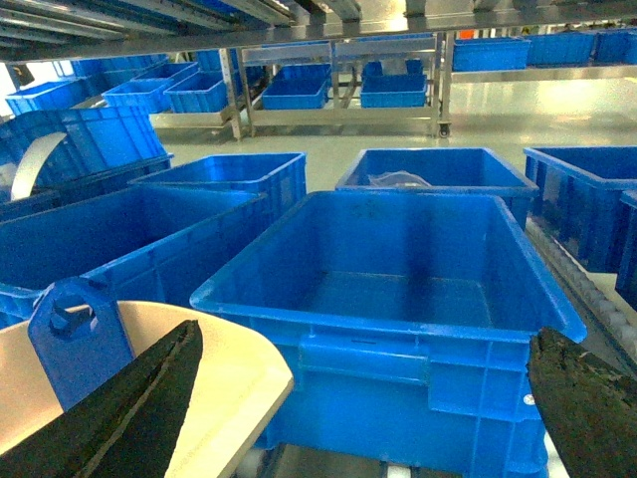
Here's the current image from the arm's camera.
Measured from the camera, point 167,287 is 52 cm away.
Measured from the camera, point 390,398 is 34 cm away.
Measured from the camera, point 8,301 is 40 cm away.
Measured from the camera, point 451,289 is 68 cm away.
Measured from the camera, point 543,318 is 35 cm away.
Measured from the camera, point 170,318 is 30 cm away.
